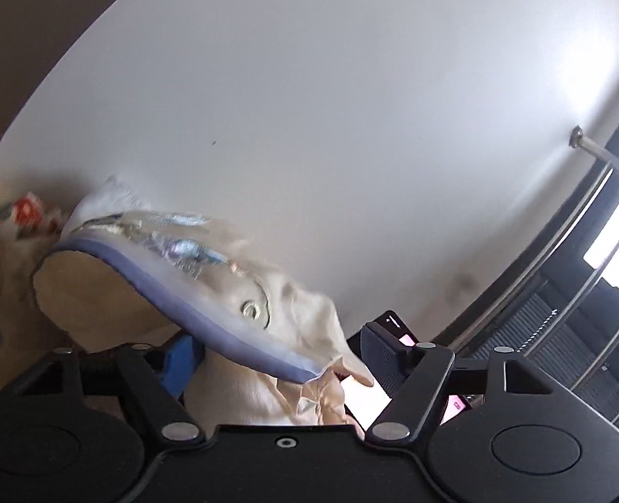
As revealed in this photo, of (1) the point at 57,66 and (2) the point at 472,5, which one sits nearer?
(1) the point at 57,66

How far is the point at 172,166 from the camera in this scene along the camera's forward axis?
318mm

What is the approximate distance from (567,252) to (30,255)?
97.2cm

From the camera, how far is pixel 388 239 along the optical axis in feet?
1.85

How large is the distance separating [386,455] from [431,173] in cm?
51.2

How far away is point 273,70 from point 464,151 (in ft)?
1.17

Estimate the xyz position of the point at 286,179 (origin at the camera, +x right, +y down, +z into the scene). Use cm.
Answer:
(-2.5, -8.0, 39.5)

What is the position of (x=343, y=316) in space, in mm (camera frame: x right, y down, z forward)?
(63, 118, 650)

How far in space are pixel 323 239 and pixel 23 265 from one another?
378 millimetres

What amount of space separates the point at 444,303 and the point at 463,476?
0.84 m

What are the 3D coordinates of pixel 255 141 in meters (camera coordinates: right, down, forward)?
(-0.053, -0.110, 0.345)

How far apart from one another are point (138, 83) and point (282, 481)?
0.992ft

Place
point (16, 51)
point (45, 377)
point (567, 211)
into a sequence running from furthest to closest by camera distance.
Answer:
point (567, 211) → point (16, 51) → point (45, 377)

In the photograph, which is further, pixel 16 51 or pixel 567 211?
pixel 567 211

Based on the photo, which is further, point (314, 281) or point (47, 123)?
point (314, 281)

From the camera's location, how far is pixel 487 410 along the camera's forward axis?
0.06 metres

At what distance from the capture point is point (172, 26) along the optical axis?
0.23m

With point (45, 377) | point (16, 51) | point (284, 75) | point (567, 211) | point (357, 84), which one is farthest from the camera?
point (567, 211)

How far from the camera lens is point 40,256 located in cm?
18.4

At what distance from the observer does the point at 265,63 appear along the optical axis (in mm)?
294

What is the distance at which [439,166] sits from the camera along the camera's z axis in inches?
20.13

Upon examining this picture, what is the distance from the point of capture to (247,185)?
37.5 centimetres

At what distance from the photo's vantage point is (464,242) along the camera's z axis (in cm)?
71.2
